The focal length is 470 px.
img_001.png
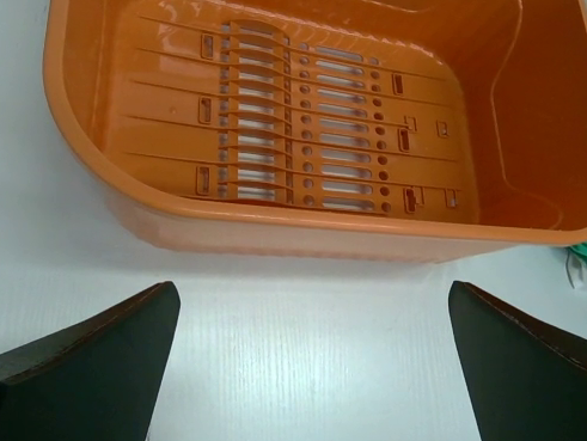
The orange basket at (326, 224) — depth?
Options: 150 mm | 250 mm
250 mm
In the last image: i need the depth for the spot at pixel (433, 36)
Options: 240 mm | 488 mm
488 mm
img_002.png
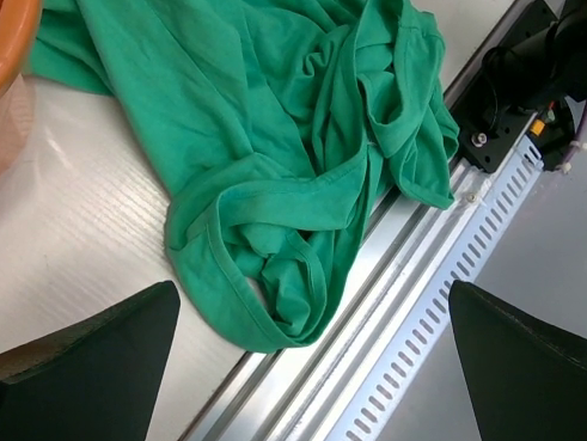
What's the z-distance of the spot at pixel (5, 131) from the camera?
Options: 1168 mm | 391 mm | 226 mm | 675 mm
226 mm
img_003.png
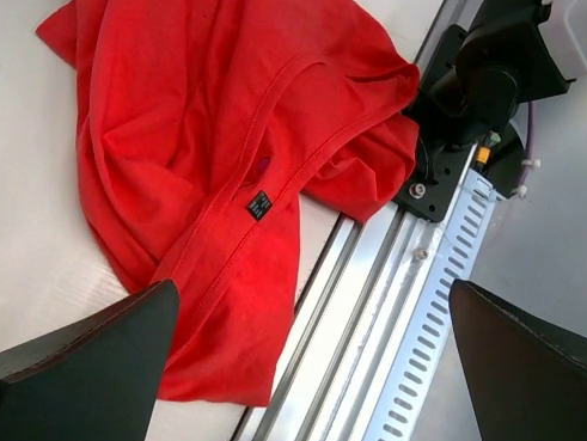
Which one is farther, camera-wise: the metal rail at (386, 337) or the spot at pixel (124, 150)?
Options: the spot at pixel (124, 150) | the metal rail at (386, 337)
the metal rail at (386, 337)
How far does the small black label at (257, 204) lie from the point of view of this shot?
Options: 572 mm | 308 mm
308 mm
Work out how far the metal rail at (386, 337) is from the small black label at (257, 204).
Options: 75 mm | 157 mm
157 mm
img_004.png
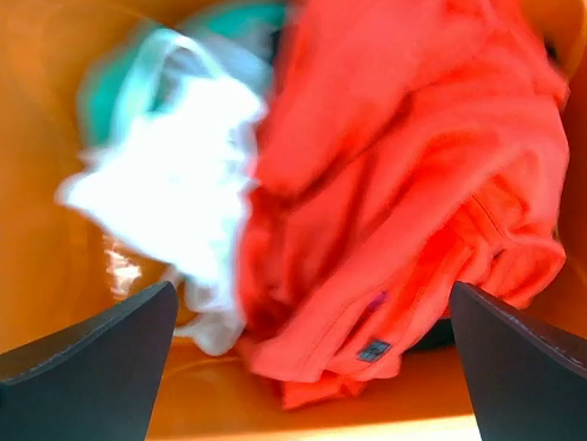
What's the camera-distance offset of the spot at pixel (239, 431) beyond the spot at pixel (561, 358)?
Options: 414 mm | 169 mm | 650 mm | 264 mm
169 mm
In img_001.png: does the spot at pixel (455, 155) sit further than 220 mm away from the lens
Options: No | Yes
Yes
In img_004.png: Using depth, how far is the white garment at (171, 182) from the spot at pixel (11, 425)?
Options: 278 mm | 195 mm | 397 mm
195 mm
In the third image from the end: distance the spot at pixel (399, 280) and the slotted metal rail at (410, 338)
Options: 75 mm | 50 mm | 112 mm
50 mm
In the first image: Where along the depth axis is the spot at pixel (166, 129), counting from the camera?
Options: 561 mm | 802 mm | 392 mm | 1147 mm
392 mm
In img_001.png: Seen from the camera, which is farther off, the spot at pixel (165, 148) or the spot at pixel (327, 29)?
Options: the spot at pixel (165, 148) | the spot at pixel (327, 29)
the spot at pixel (327, 29)
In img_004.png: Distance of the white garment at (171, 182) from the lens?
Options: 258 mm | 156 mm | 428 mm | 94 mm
258 mm
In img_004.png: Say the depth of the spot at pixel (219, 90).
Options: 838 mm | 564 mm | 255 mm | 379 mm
255 mm
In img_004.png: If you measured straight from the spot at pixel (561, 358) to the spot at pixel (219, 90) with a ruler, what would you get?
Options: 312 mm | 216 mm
216 mm
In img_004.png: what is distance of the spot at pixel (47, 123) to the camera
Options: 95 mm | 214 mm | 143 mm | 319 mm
319 mm
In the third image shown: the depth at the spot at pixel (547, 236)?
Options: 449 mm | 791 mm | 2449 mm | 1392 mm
449 mm
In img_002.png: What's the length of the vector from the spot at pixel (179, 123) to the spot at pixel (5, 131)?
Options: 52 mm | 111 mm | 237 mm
111 mm
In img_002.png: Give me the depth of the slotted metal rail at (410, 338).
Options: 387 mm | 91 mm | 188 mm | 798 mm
387 mm
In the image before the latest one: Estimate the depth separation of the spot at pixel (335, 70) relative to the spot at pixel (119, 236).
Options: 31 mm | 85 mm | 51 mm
51 mm
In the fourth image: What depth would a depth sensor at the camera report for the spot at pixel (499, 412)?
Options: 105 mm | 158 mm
105 mm
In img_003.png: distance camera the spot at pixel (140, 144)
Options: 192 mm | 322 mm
322 mm
